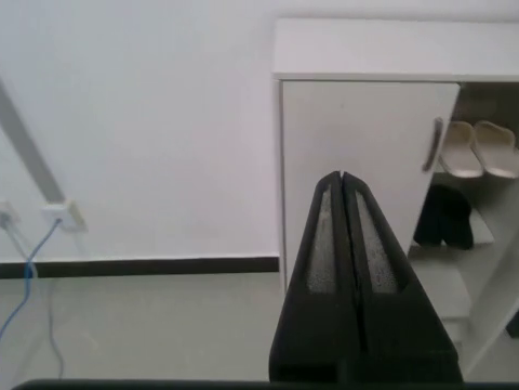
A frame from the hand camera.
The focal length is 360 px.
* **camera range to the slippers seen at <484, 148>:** 66.8 centimetres
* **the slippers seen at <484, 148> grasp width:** 7.8 centimetres
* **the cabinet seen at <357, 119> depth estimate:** 48.0 centimetres
